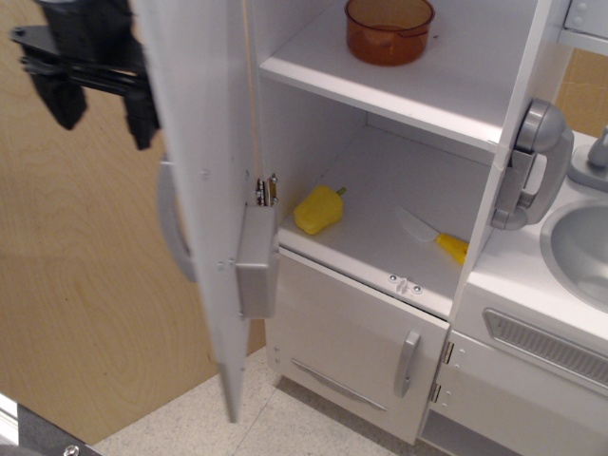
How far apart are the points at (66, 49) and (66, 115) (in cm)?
6.4
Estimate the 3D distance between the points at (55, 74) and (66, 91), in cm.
1.9
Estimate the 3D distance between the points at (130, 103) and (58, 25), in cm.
5.8
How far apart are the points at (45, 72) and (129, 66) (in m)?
0.060
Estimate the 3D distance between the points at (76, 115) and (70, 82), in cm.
3.8
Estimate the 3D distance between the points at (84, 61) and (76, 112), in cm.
7.1
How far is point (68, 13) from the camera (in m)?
0.301
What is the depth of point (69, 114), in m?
0.393
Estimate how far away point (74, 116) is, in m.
0.399
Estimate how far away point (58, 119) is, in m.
0.391
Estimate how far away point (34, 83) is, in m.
0.363
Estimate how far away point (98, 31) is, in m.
0.323
